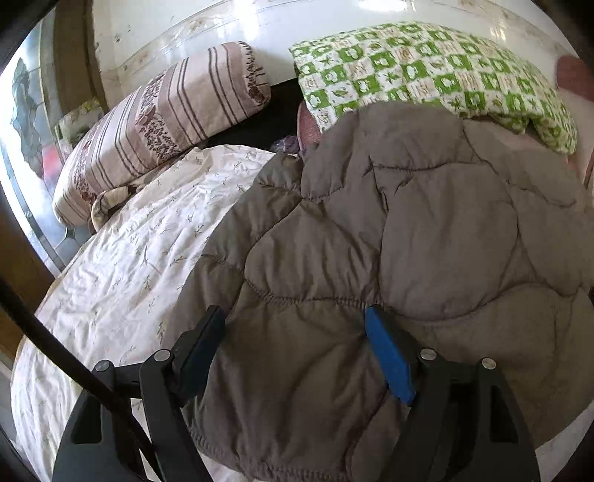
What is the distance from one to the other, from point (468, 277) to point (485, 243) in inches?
0.87

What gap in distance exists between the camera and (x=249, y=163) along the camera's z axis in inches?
17.19

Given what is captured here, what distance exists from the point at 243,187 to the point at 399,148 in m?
0.309

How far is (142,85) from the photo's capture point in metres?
0.447

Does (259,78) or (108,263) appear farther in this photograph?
(259,78)

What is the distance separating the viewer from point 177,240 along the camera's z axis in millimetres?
319

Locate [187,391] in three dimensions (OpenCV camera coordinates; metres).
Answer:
(-0.038, 0.051, 0.063)

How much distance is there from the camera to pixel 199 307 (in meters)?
0.125

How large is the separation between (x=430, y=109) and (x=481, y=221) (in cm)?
12.2

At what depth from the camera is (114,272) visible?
0.948 feet

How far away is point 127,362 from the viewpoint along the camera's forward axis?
16.7 centimetres

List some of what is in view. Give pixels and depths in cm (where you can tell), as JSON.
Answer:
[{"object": "striped pillow", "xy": [160, 122], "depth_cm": 38.4}, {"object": "white printed bedsheet", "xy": [141, 252], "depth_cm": 31.5}, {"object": "grey-brown quilted padded jacket", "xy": [390, 260], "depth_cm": 12.3}, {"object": "green checked blanket", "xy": [427, 71]}]

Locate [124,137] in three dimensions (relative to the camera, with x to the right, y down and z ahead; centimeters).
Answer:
(-40.1, -26.0, 37.6)

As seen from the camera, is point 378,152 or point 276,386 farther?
point 378,152

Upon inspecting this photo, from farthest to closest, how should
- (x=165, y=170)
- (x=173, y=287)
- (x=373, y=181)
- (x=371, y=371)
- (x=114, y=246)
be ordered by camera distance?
(x=165, y=170)
(x=114, y=246)
(x=173, y=287)
(x=373, y=181)
(x=371, y=371)

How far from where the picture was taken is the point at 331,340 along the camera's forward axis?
0.106 m

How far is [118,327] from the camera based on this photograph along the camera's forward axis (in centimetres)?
20.2

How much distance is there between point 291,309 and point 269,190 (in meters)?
0.107
